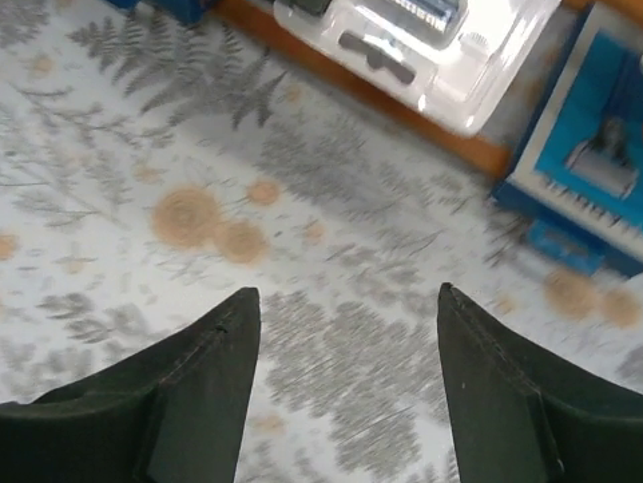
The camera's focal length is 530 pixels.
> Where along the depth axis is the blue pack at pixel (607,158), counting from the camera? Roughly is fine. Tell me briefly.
About 340mm.
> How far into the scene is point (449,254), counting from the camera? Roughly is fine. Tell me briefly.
375mm from the camera.
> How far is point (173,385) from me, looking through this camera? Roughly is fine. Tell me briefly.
About 82mm from the camera.
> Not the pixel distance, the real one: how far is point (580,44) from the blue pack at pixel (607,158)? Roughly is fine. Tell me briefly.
Roughly 87mm in a straight line.
